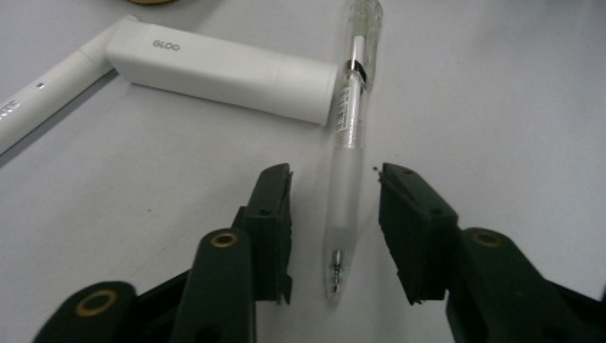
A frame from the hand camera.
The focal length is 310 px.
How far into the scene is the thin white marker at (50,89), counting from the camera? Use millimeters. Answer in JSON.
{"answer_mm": 119}
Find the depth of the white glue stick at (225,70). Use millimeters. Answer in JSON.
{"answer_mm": 116}
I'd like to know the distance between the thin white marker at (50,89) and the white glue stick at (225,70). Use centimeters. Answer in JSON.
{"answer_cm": 6.9}
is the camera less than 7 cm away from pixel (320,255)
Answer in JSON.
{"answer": false}
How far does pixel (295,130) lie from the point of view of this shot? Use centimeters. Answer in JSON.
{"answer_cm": 13.3}
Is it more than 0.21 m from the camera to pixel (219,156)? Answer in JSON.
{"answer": false}
